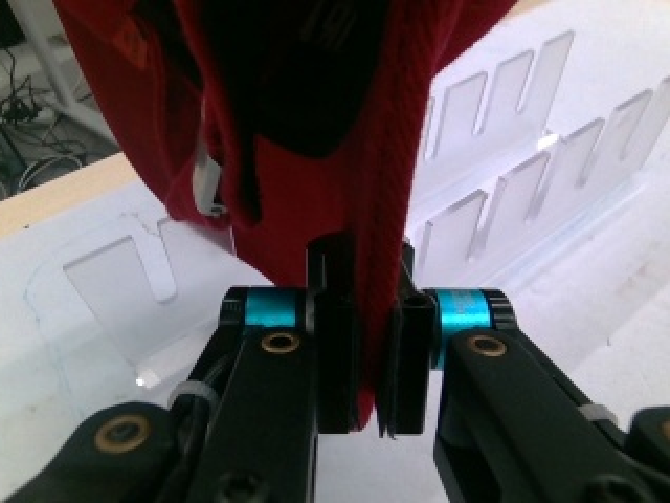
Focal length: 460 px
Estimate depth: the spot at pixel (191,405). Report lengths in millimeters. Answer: I'd say 66mm.
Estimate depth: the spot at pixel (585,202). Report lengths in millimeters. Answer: I'd say 256mm.
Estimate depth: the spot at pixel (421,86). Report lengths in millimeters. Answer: I'd say 67mm.
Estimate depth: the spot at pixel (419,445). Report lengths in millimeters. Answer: I'd say 177mm.
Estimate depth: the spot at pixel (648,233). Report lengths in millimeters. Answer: I'd say 250mm.
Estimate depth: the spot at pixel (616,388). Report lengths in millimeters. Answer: I'd say 191mm.
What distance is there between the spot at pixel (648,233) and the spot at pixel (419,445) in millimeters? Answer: Around 175mm.
